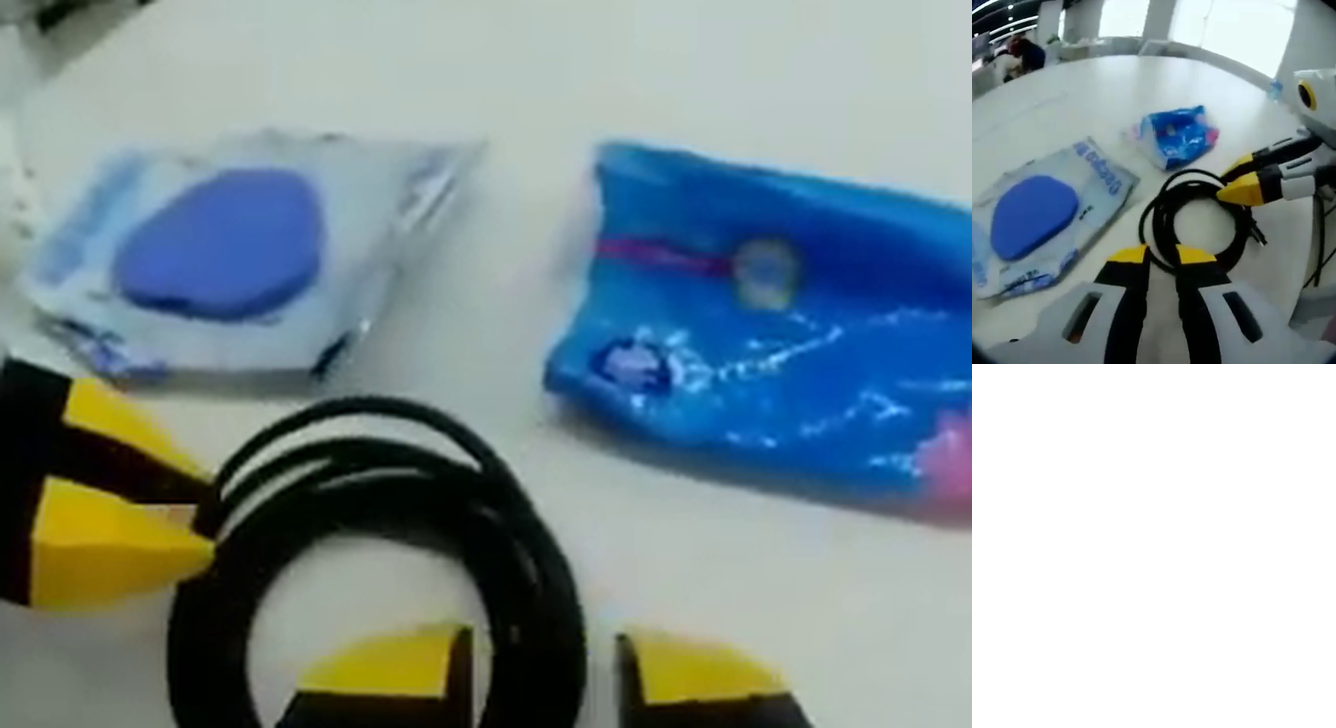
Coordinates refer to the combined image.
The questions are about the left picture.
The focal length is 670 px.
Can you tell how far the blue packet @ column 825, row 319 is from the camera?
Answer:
approximately 0.152 meters
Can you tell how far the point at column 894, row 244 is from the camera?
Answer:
approximately 0.140 meters
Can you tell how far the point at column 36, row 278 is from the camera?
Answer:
approximately 0.267 meters
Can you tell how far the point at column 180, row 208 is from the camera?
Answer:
approximately 0.272 meters
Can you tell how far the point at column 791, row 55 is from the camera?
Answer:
approximately 0.261 meters
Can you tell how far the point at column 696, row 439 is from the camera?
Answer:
approximately 0.150 meters
